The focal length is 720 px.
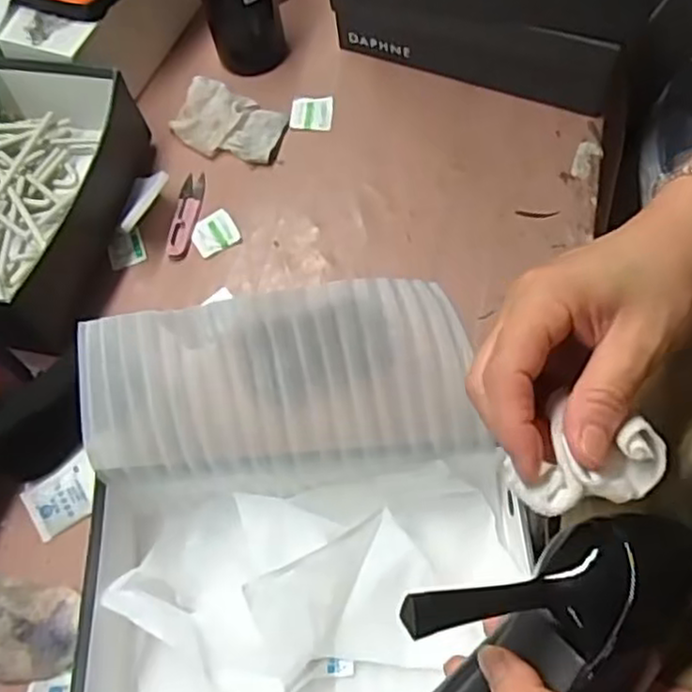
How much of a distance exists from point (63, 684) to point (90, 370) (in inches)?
9.21

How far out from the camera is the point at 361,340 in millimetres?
482

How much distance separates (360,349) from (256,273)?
233 millimetres

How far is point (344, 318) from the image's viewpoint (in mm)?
476

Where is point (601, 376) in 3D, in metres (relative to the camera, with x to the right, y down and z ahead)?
(0.100, 0.012, 0.283)

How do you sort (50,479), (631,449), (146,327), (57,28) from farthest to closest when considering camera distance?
(57,28), (50,479), (146,327), (631,449)

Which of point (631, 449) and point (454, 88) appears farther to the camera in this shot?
point (454, 88)

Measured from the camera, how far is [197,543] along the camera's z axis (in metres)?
0.560

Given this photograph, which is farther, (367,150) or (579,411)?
(367,150)

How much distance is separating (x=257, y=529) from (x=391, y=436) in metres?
0.123

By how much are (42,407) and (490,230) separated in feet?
1.384

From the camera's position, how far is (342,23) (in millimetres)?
755

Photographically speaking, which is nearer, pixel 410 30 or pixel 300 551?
pixel 300 551

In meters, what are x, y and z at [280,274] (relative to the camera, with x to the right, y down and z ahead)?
(-0.062, -0.069, 0.681)

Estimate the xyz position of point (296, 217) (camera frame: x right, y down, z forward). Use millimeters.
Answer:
(-49, -127, 704)

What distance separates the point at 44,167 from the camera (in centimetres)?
71.1

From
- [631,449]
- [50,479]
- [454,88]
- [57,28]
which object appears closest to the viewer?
[631,449]

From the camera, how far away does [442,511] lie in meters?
0.558

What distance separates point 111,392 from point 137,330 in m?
0.050

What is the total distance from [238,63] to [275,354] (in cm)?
44.6

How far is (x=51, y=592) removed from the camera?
0.562 m

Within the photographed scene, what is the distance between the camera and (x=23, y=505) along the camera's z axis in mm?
600

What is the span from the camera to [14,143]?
2.358ft
